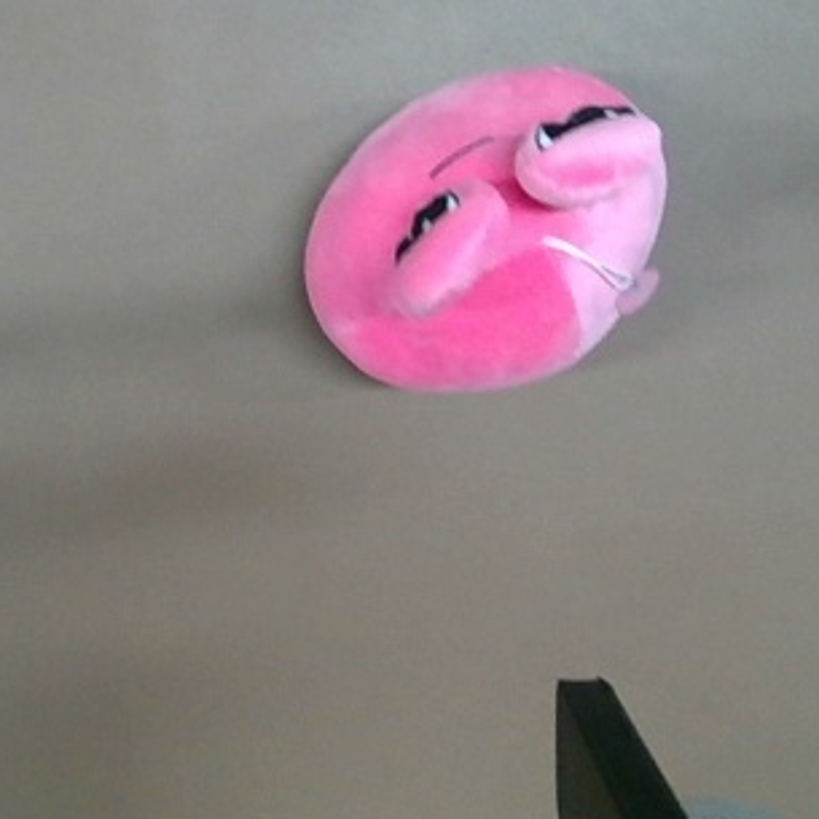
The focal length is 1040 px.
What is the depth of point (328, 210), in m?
0.54
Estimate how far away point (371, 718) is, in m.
0.65
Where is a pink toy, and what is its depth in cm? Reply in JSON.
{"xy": [484, 234], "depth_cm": 42.7}
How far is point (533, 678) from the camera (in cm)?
64.4
